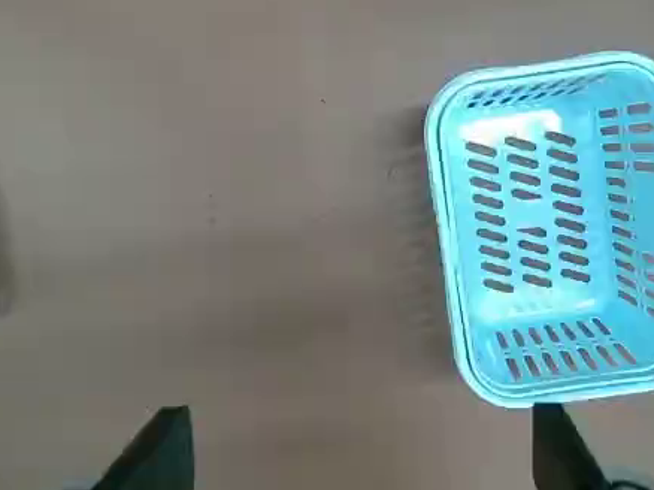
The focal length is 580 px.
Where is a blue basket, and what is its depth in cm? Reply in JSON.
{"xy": [557, 159], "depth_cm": 58.8}
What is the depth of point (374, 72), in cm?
58.9
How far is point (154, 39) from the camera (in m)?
0.589
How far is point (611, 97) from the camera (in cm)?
51.8
